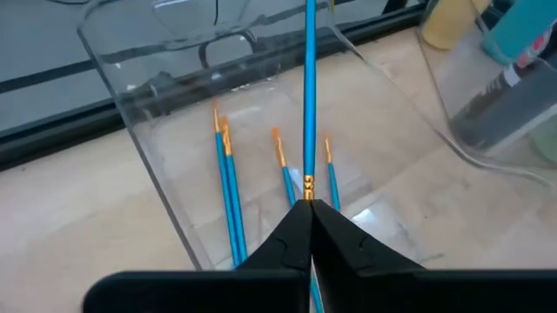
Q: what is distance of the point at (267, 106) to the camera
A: 275 millimeters
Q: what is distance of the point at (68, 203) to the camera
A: 202 millimeters
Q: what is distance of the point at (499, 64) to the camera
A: 373 millimeters
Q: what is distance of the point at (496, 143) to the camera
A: 267 millimeters
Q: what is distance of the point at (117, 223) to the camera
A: 200 millimeters
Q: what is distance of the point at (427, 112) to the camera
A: 309 millimeters
